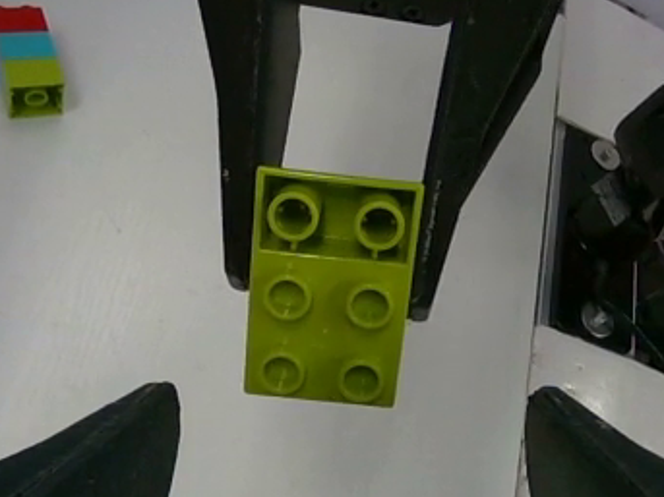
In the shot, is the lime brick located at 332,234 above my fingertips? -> Yes.
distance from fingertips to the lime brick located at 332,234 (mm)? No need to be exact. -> Approximately 33 mm.
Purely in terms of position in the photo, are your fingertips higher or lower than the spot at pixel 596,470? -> Higher.
